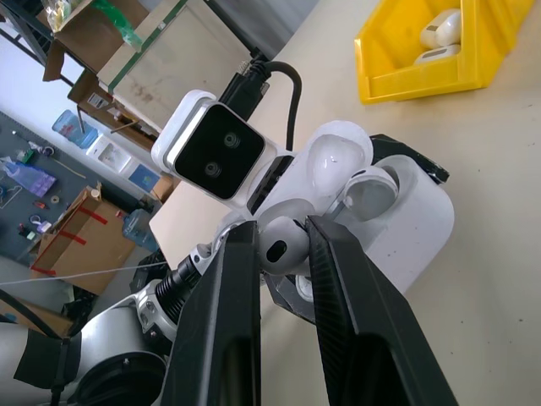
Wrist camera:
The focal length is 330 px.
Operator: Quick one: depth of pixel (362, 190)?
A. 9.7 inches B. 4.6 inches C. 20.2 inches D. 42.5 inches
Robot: B.
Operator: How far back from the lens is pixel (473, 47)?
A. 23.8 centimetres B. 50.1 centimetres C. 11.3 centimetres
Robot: A.
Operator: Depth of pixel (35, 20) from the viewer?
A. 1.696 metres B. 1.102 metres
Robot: B.
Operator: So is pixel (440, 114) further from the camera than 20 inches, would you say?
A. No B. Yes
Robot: A.
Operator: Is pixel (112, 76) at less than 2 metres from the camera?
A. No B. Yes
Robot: B.
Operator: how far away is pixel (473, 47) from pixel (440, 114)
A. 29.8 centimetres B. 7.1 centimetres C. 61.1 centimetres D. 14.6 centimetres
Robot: B.
